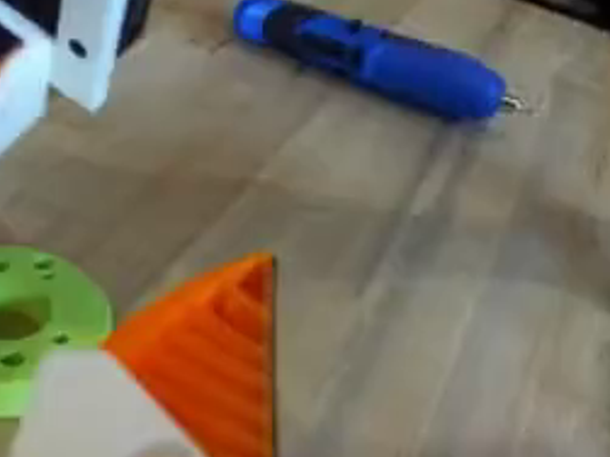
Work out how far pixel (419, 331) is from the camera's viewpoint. 0.454 metres.
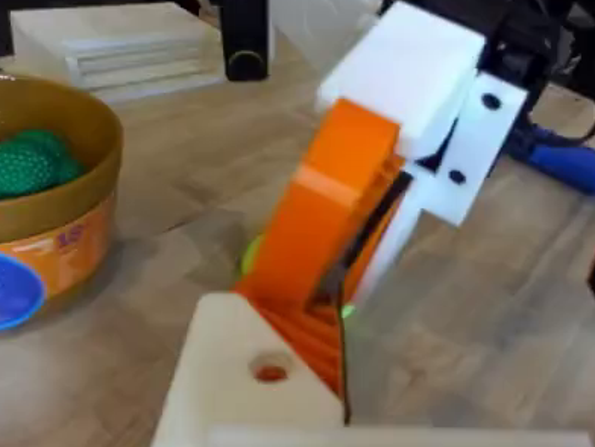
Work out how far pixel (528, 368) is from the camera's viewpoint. 0.382 metres.
